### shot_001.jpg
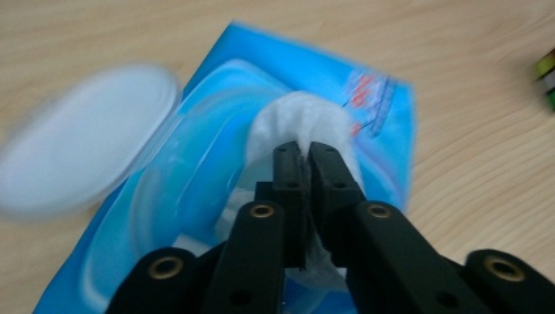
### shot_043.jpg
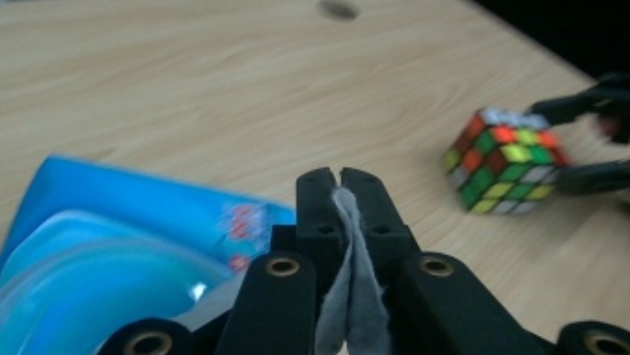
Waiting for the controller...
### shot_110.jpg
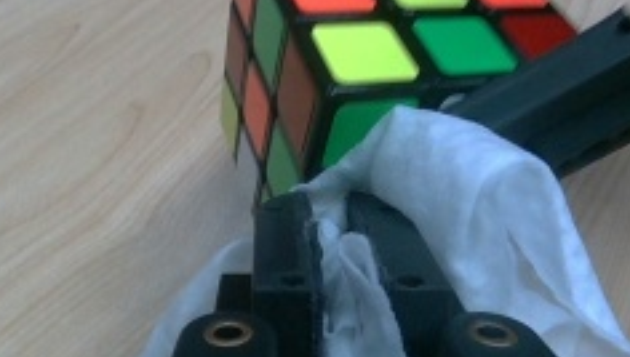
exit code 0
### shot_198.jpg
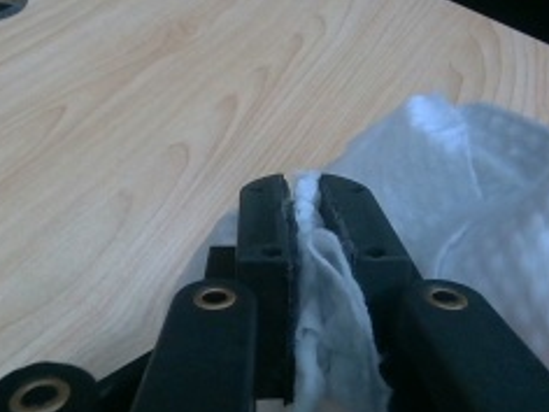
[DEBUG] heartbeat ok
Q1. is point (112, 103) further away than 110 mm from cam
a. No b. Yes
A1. b.

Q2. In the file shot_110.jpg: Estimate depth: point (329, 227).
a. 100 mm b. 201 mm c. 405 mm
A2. a.

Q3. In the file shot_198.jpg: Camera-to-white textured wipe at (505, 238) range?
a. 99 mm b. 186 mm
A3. a.

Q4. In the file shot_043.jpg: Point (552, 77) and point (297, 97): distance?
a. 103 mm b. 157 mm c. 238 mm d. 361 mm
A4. d.

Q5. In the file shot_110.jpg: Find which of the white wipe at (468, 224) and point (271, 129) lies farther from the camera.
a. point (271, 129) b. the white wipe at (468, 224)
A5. a.

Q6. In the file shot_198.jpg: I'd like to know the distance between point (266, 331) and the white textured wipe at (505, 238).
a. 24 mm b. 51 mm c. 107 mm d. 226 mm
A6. b.

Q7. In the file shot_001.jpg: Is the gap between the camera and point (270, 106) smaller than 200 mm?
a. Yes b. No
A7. a.

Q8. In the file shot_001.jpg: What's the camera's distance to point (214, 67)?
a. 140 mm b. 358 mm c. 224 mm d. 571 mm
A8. a.

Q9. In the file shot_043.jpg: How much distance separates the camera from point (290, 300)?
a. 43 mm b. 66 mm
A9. b.

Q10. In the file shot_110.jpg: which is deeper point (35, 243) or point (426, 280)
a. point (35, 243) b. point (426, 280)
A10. a.

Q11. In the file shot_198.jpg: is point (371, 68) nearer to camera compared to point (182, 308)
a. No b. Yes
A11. a.

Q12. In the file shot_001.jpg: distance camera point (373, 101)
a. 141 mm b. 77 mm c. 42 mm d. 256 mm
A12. a.

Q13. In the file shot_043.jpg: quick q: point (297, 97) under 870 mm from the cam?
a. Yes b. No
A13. a.

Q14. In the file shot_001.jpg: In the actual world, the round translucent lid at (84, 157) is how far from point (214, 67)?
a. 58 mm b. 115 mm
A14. b.

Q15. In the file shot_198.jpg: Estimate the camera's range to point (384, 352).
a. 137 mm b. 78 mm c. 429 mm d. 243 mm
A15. b.

